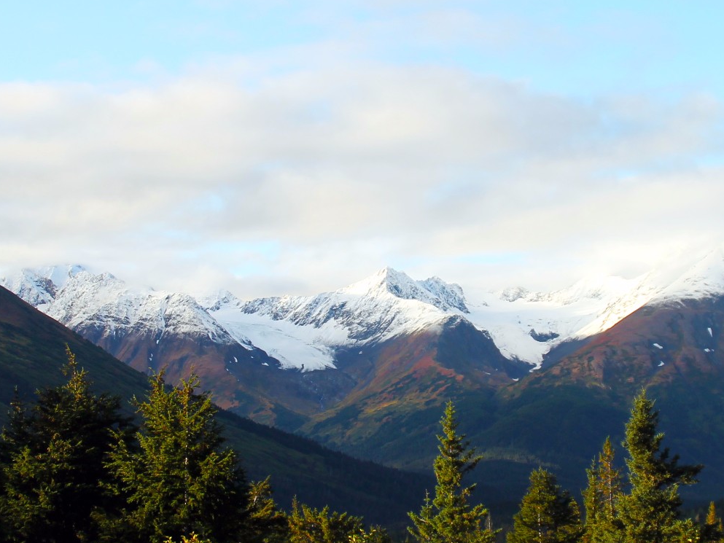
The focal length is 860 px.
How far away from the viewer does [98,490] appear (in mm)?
54755

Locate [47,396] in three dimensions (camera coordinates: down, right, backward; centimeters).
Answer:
(830, -2069, -5790)

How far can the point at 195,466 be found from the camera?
50.8 meters

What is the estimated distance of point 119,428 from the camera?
6045cm

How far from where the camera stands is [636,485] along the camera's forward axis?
75554 mm

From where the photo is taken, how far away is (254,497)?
199 ft

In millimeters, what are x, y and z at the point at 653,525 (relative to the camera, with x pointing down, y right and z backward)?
(22317, 25582, -72954)

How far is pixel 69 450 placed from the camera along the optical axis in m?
53.9

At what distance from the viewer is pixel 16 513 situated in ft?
168

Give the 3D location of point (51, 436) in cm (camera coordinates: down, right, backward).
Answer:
(1070, -1984, -5619)

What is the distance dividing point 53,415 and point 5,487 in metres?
5.40

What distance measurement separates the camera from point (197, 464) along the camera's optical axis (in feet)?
166

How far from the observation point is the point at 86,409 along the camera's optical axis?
56.8 meters
